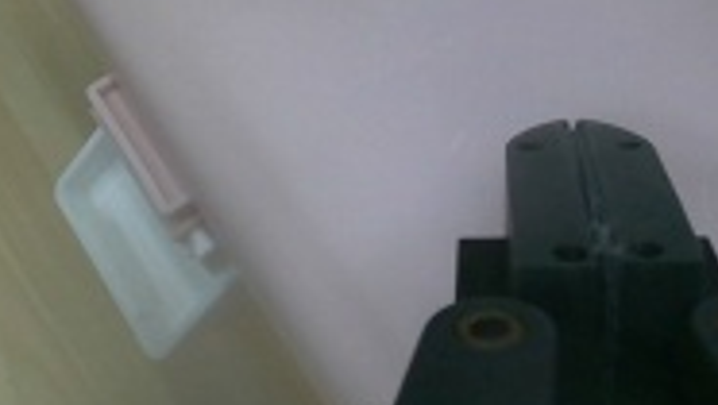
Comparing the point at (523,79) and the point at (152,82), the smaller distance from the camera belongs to the point at (523,79).
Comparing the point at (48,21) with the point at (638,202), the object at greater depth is the point at (48,21).
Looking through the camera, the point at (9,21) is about 331 millimeters away.
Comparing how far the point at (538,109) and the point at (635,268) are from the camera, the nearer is the point at (635,268).
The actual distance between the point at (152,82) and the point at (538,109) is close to 58 millimeters.
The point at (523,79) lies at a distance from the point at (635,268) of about 39 millimeters.
